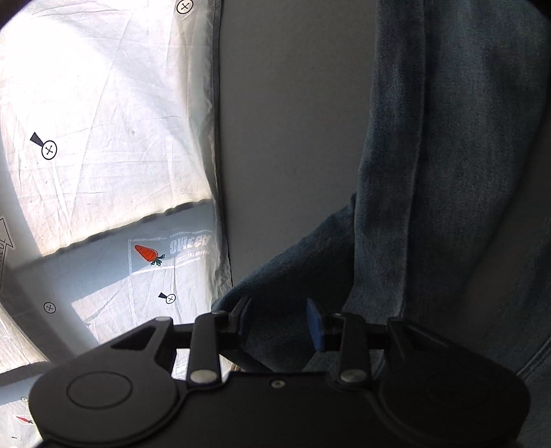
(1) Which would the camera see as farther away: pixel (326, 31) or pixel (368, 194)?
Solution: Pixel (326, 31).
(2) Which would the camera see as farther away: pixel (154, 147) or pixel (289, 42)?
Solution: Pixel (154, 147).
(3) Which would the camera see as farther away: pixel (154, 210) or pixel (341, 40)?
Solution: Pixel (154, 210).
(4) Give me the depth of pixel (233, 343).
Solution: 0.095 meters.
